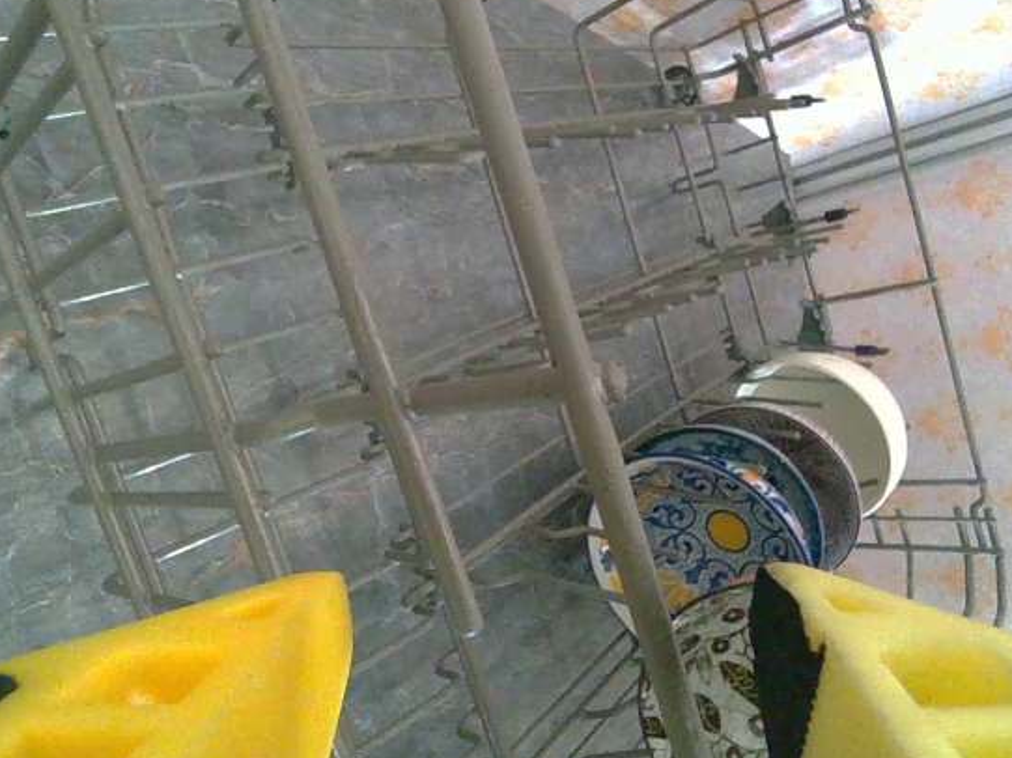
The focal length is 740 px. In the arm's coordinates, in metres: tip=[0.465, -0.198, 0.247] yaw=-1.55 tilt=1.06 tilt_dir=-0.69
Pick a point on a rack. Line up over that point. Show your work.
Rack: at (226, 348)
Spot straight below the gripper: (36, 566)
Offset right in the picture ≈ 0.053 m
Offset up in the picture ≈ 0.083 m
Picture right, in the arm's axes = (cos(yaw), sin(yaw)) = (cos(-1.55), sin(-1.55)) = (0.021, -1.000)
Picture up, in the arm's axes = (-sin(yaw), cos(yaw)) = (1.000, 0.021)
Move = offset right × picture right + offset up × picture up = 0.053 × (0.021, -1.000) + 0.083 × (1.000, 0.021) = (0.084, -0.051) m
New position = tip + move = (0.465, -0.198) + (0.084, -0.051) = (0.549, -0.249) m
Distance to move = √(0.084² + (-0.051)²) = 0.098 m
Lined up to begin with (within 0.02 m)? 0.098 ≥ 0.02, so no
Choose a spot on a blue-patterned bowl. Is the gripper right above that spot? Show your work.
Blue-patterned bowl: at (717, 521)
Spot straight below the gripper: (36, 566)
Offset right in the picture ≈ 0.286 m
Offset up in the picture ≈ 0.015 m
Picture right, in the arm's axes = (cos(yaw), sin(yaw)) = (cos(-1.55), sin(-1.55)) = (0.021, -1.000)
Picture up, in the arm's axes = (-sin(yaw), cos(yaw)) = (1.000, 0.021)
Move = offset right × picture right + offset up × picture up = 0.286 × (0.021, -1.000) + 0.015 × (1.000, 0.021) = (0.021, -0.286) m
New position = tip + move = (0.465, -0.198) + (0.021, -0.286) = (0.486, -0.484) m
Distance to move = √(0.021² + (-0.286)²) = 0.287 m
Lined up (within 0.02 m)? 0.287 ≥ 0.02, so no
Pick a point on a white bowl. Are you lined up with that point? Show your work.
White bowl: at (861, 419)
Spot straight below the gripper: (36, 566)
Offset right in the picture ≈ 0.392 m
Offset up in the picture ≈ 0.076 m
Picture right, in the arm's axes = (cos(yaw), sin(yaw)) = (cos(-1.55), sin(-1.55)) = (0.021, -1.000)
Picture up, in the arm's axes = (-sin(yaw), cos(yaw)) = (1.000, 0.021)
Move = offset right × picture right + offset up × picture up = 0.392 × (0.021, -1.000) + 0.076 × (1.000, 0.021) = (0.084, -0.390) m
New position = tip + move = (0.465, -0.198) + (0.084, -0.390) = (0.549, -0.588) m
Distance to move = √(0.084² + (-0.390)²) = 0.399 m
Lined up (within 0.02 m)? 0.399 ≥ 0.02, so no
